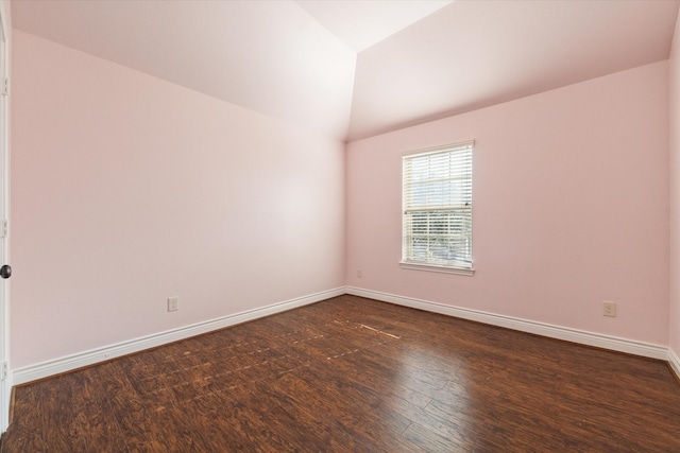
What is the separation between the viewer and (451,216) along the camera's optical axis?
11.3 ft

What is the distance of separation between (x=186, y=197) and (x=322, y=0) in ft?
6.94

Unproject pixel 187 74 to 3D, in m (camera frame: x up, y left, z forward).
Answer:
(1.41, 1.41, 2.62)

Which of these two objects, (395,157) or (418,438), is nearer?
(418,438)

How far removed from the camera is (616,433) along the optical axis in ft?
4.79

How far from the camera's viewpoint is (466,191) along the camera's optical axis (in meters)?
3.31

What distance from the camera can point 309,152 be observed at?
3941mm

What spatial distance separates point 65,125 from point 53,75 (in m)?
0.35

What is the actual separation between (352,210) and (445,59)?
233cm

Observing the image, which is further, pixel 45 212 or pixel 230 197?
pixel 230 197

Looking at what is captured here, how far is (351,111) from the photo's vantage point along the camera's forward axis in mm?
3924

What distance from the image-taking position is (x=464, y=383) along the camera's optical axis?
1.94m

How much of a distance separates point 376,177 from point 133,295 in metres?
3.17

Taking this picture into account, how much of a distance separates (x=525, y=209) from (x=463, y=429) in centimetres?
225

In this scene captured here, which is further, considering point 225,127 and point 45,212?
point 225,127

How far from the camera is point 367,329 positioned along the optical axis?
2.97m

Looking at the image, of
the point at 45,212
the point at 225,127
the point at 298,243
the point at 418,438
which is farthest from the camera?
the point at 298,243

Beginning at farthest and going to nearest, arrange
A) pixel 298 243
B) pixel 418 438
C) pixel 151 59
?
pixel 298 243
pixel 151 59
pixel 418 438

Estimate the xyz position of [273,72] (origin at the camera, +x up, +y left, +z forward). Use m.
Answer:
(1.60, 0.69, 2.94)

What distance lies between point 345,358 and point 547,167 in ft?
8.60

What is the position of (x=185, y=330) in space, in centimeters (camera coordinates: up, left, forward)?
(-100, 149, 272)

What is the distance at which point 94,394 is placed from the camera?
182cm

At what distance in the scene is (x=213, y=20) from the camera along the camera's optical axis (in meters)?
2.31
